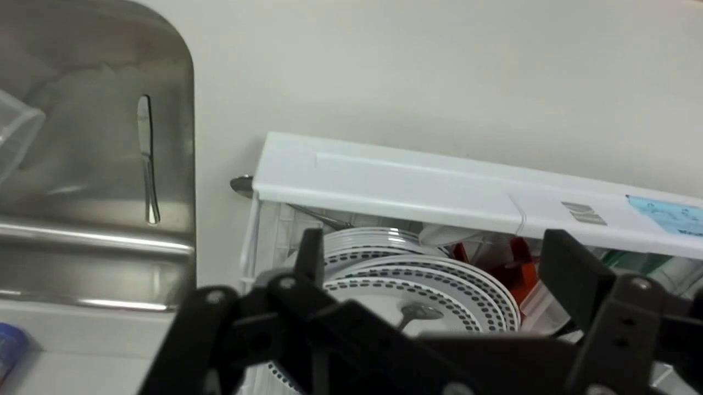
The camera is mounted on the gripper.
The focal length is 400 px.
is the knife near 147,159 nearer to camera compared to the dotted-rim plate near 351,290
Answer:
nope
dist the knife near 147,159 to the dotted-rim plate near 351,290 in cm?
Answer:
about 36.0 cm
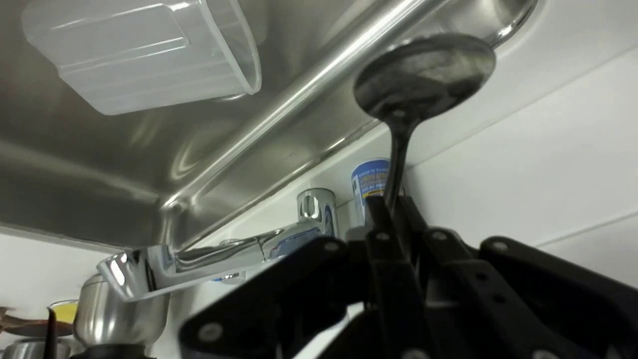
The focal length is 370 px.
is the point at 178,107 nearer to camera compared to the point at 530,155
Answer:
nope
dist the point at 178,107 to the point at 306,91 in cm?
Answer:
about 19.2 cm
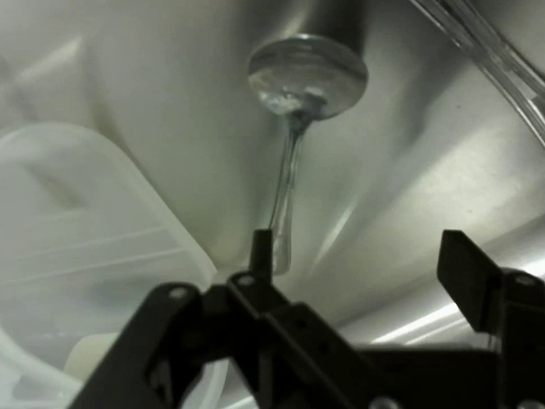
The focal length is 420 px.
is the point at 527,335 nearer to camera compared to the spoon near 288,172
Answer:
yep
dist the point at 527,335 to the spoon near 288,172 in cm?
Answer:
about 11.3 cm
